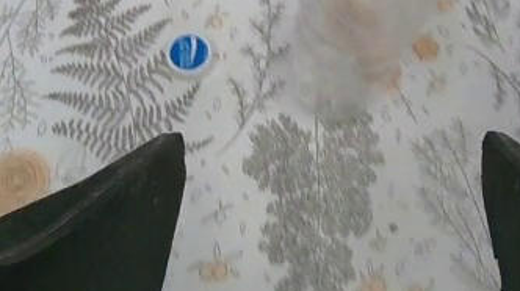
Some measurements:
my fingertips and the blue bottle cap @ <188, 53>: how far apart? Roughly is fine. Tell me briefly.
My estimate: 0.27 m.
